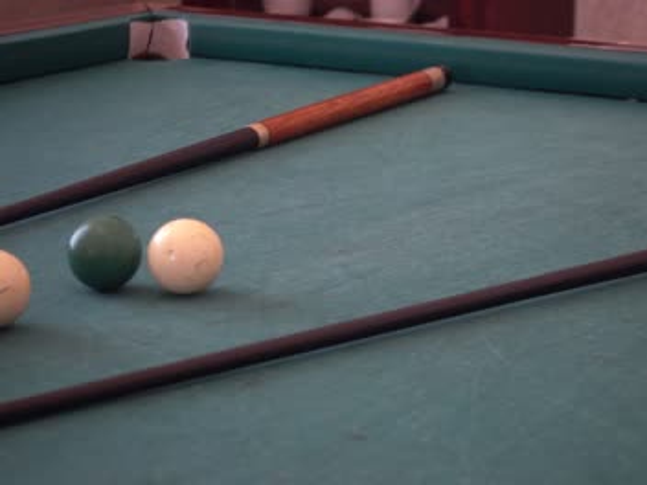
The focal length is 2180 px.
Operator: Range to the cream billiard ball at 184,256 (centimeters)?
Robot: 196
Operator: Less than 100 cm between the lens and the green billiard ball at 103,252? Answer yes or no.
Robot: No.
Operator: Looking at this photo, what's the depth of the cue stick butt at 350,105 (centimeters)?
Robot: 260
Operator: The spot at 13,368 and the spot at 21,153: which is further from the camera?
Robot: spot at 21,153
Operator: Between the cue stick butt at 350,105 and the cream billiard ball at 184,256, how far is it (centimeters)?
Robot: 68
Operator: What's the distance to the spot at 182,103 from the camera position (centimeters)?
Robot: 272
